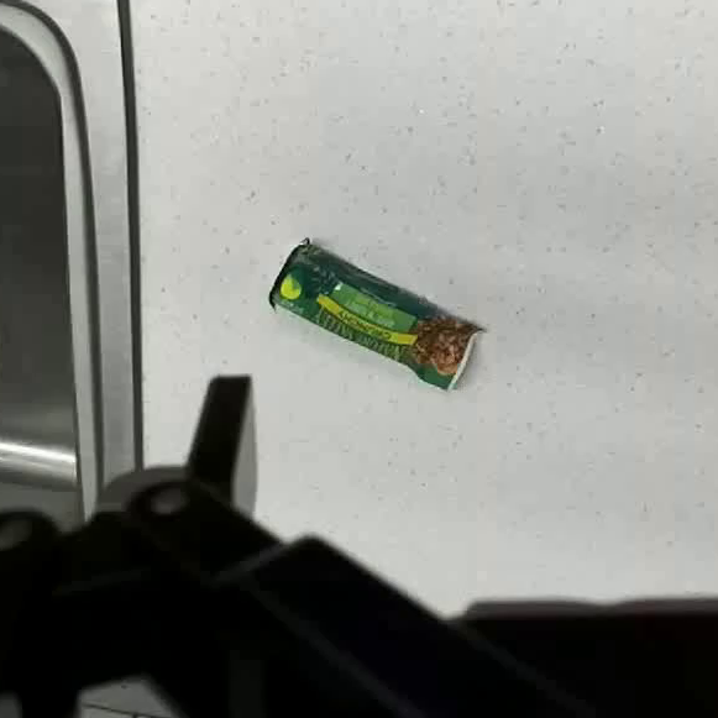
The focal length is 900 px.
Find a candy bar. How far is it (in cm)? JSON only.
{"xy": [380, 316], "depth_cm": 55.0}
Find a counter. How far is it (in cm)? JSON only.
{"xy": [640, 179], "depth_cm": 51.7}
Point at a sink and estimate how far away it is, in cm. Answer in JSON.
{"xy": [108, 241], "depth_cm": 58.3}
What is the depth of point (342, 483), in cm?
63.2
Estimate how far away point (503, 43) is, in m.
0.499
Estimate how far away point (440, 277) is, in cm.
55.9
